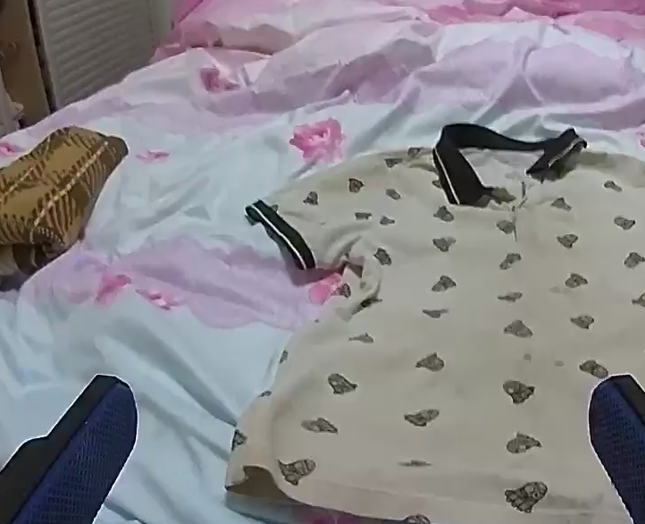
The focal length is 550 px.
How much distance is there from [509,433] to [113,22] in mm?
2329

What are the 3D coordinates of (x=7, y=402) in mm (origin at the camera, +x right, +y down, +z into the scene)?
(-246, 112, 369)

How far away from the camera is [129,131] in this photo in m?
0.78

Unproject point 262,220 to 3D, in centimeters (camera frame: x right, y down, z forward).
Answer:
(-6.1, -4.1, 55.3)

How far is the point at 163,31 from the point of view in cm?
245.3

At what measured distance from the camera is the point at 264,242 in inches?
20.91

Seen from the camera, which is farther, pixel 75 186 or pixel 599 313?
pixel 75 186

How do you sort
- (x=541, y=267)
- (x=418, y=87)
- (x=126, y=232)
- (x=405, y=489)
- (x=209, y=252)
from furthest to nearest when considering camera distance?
1. (x=418, y=87)
2. (x=126, y=232)
3. (x=209, y=252)
4. (x=541, y=267)
5. (x=405, y=489)

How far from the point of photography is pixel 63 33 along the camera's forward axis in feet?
5.76

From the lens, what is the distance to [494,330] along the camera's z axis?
1.296 feet

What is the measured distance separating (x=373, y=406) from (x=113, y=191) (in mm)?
444

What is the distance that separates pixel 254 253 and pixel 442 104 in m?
0.32

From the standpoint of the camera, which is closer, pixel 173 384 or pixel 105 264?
pixel 173 384

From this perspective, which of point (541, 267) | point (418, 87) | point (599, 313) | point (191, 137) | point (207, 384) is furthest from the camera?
point (191, 137)

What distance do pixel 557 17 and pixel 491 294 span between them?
44.20 inches

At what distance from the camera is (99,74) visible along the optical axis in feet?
6.68

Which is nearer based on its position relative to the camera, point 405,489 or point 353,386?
point 405,489

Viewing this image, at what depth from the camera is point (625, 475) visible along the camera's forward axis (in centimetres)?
9.2

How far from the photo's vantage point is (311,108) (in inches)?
27.36

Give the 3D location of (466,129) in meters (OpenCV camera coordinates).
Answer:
(0.167, -0.153, 0.609)

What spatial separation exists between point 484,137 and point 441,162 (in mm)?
65

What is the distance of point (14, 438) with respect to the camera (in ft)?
1.10

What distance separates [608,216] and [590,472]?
1.028 ft
